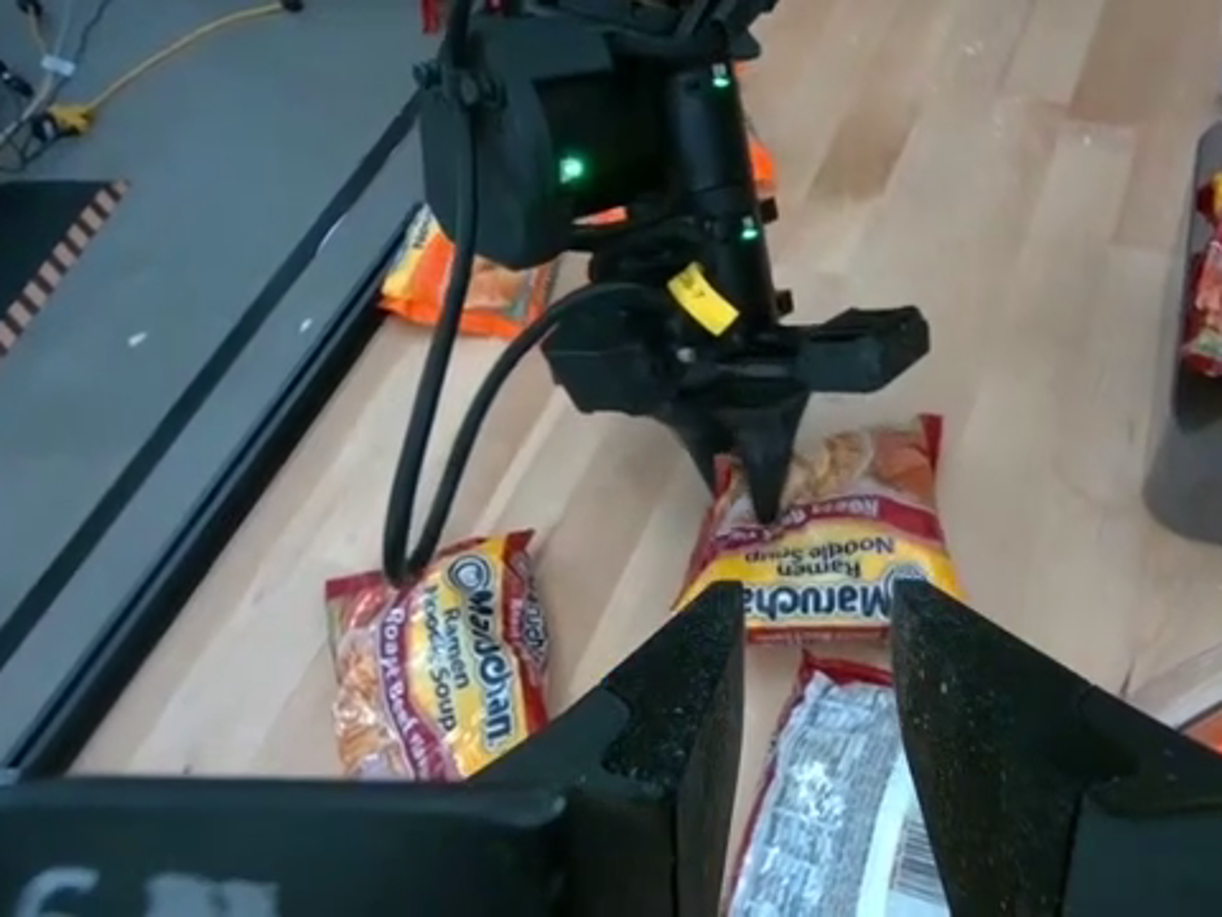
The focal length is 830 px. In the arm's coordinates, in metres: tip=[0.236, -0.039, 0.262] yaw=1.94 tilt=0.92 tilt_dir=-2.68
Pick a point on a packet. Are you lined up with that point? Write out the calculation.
Packet: at (439, 645)
Spot straight below the gripper: (846, 849)
Offset right in the image ~ -0.178 m
Offset up in the image ~ 0.089 m
Image right, in the arm's axes = (cos(yaw), sin(yaw)) = (cos(1.94), sin(1.94)) = (-0.361, 0.933)
Image up, in the arm's axes = (-sin(yaw), cos(yaw)) = (-0.933, -0.361)
Move = offset right * image right + offset up * image up = -0.178 * (-0.361, 0.933) + 0.089 * (-0.933, -0.361) = (-0.019, -0.198) m
New position = tip + move = (0.236, -0.039) + (-0.019, -0.198) = (0.217, -0.237) m
Length of the move = sqrt((-0.019)**2 + (-0.198)**2) = 0.199 m
Lined up (within 0.02 m)? 0.199 >= 0.02, so no
